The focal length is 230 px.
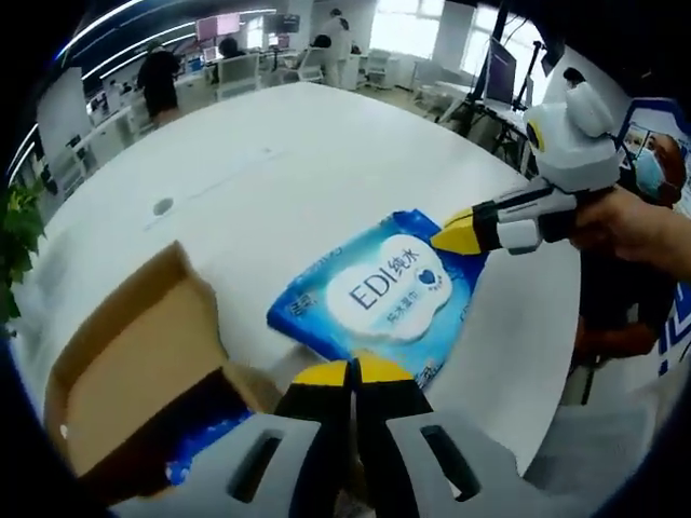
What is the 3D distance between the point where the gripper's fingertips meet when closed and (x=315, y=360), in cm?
7.1

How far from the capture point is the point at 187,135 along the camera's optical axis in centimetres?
42.5

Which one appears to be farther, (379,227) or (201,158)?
(201,158)

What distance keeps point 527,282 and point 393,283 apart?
0.228 metres

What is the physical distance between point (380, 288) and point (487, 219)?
9.8 cm

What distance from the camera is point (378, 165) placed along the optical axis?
36.1cm

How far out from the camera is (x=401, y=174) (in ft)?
1.159

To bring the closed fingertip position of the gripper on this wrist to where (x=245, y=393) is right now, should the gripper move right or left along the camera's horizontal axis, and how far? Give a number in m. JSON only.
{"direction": "left", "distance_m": 0.048}

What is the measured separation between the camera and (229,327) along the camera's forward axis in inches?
7.19

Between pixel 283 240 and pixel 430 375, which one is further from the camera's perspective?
pixel 283 240

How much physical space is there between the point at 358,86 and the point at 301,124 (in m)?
4.122

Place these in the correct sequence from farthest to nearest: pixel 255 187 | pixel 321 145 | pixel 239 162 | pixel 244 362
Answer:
pixel 321 145
pixel 239 162
pixel 255 187
pixel 244 362

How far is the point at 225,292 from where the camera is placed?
20.2 cm

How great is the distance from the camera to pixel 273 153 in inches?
14.25

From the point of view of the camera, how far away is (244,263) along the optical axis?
0.225m

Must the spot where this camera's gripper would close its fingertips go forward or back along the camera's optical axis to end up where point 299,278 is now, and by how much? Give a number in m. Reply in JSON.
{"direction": "forward", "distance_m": 0.030}

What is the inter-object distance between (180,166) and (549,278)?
0.689 m

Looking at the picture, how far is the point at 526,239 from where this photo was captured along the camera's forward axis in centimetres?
12.7

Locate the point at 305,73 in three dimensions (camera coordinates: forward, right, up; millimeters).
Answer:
(2122, -608, 2285)

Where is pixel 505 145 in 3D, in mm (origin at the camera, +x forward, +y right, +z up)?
(1527, 1365, 1002)

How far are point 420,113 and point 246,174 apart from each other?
3.388 metres

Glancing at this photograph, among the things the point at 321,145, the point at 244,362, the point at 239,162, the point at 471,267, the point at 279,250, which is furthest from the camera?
the point at 321,145

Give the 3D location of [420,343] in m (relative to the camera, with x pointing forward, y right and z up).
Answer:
(0.145, 0.046, -0.060)

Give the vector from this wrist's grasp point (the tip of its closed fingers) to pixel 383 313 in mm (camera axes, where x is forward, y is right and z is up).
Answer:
(26, 23, 12)

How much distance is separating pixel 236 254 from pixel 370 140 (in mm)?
342

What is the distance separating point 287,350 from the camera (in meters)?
0.179
